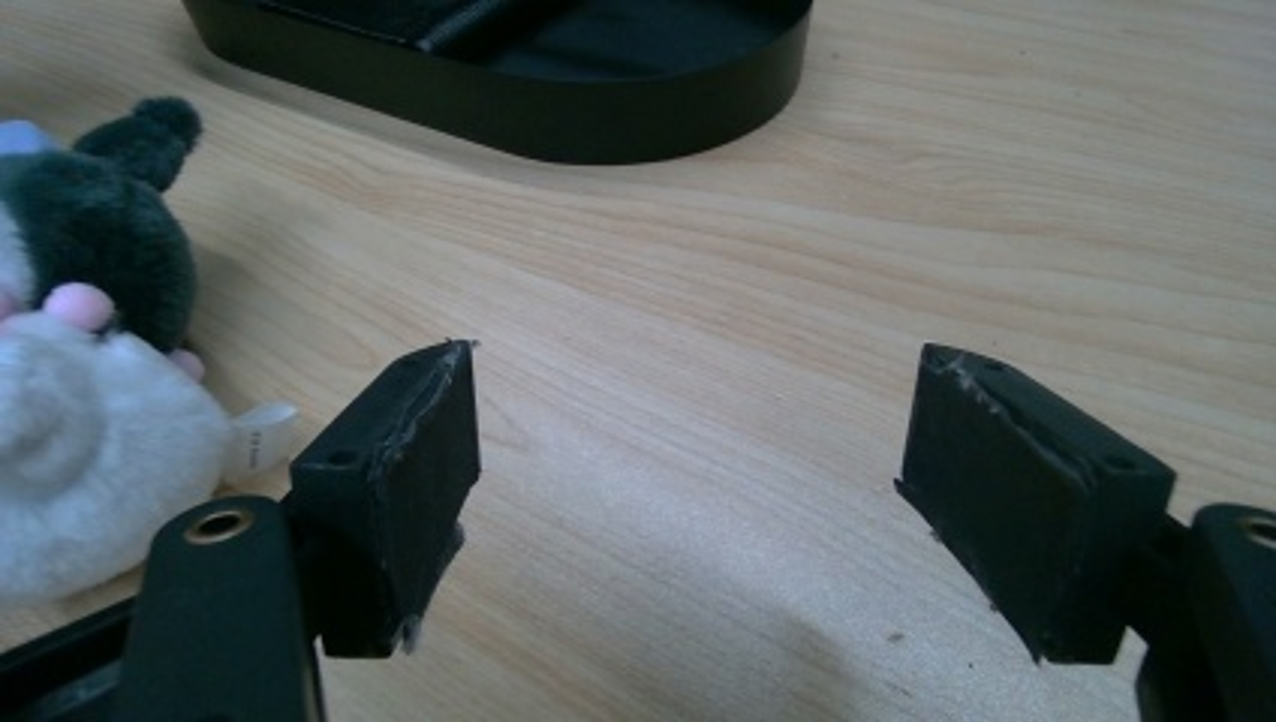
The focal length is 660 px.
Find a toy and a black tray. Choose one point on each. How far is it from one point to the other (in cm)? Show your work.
Toy: pixel (91, 233), depth ≈ 13.2 cm
Black tray: pixel (570, 82), depth ≈ 20.0 cm
Gap across the image ≈ 10.8 cm
Depth gap = 20.0 − 13.2 = 6.8 cm
Straight-line distance = √(gap across the image² + depth gap²) = √(10.8² + 6.8²) = 12.8 cm
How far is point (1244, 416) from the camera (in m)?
0.150
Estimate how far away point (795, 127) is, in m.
0.233
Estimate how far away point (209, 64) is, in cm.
28.0
